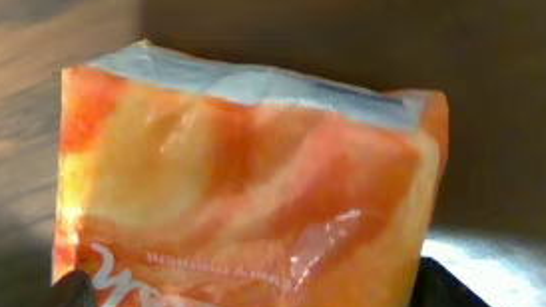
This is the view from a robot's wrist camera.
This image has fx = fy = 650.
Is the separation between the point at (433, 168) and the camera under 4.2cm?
No.
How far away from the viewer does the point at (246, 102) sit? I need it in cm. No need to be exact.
Approx. 9cm.
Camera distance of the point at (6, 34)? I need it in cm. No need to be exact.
Approx. 12cm.
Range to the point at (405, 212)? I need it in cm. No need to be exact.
Approx. 9cm.
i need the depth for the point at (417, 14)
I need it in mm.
Approx. 101mm.
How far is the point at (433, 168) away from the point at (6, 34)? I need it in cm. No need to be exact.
Approx. 8cm.
